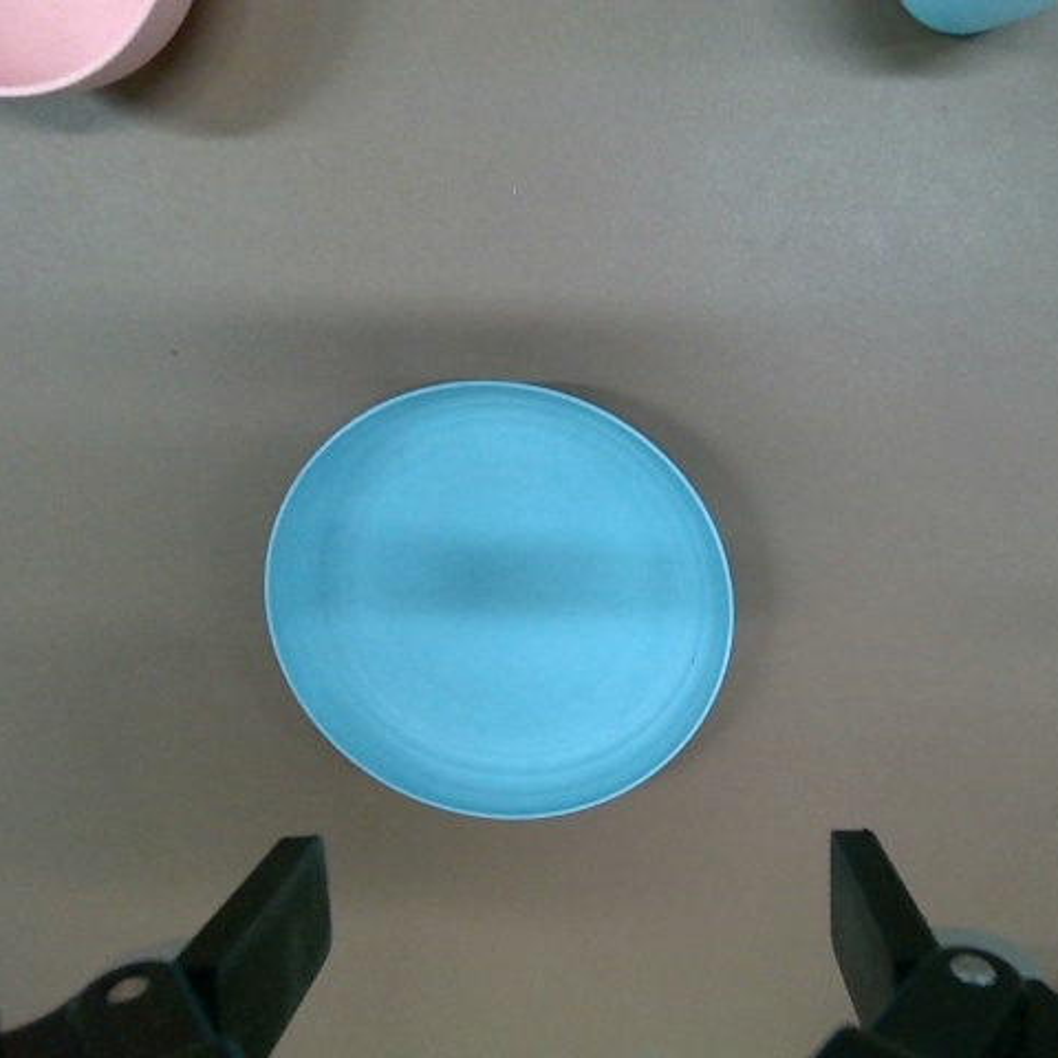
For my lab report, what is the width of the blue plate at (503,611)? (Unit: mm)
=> about 202 mm
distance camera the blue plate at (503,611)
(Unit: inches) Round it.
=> about 15 in
